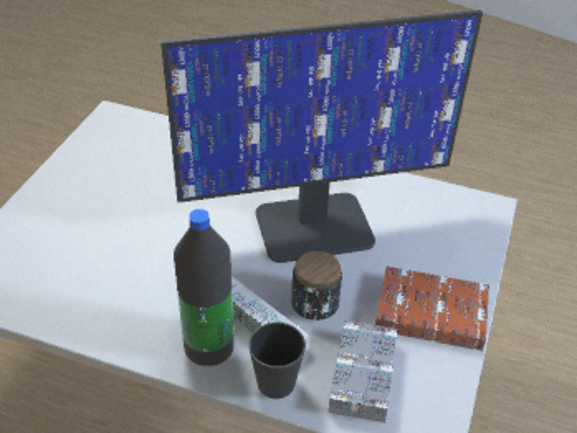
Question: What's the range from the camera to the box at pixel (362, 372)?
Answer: About 4.1 ft

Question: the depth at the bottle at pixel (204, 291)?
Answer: About 3.8 ft

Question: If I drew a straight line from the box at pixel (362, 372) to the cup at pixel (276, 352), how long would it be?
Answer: About 0.5 ft

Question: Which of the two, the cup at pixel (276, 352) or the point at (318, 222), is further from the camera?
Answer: The point at (318, 222)

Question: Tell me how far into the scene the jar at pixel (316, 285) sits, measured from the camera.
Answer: About 4.3 ft

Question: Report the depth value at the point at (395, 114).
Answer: About 4.6 ft

